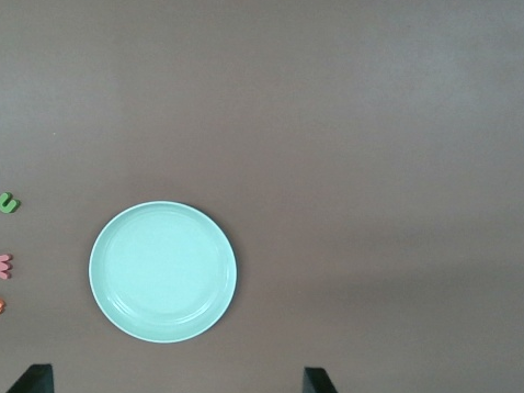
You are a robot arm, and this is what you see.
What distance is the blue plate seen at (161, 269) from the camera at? about 59.3cm
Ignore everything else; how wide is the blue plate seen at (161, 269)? about 19.9cm
